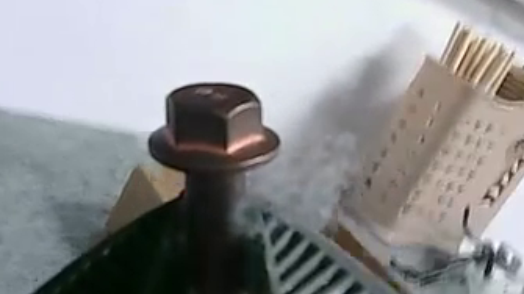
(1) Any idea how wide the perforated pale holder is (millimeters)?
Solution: The width across the perforated pale holder works out to 124 millimetres.
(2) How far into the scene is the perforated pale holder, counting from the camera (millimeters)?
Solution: From the viewpoint of this photo, the perforated pale holder is 564 millimetres away.
